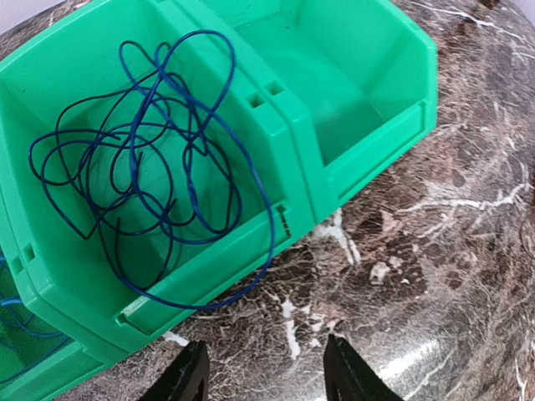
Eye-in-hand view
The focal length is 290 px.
Right or left: which way to slide the gripper toward the green bin at pixel (x=292, y=142)? Answer: Right
How far forward is the green bin at pixel (x=292, y=142), measured from the fingertips along where the gripper points? Round it. Write numbers in words. Answer: Five centimetres
Up-down offset from the TCP line to the green bin at pixel (x=292, y=142), per the wrist camera? Round it. Write numbers in words. Answer: Up: six centimetres
